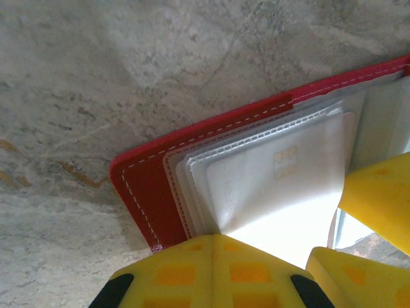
Q1. Under 8.6 cm from my fingertips to the white chip credit card at [275, 176]?
A1. yes

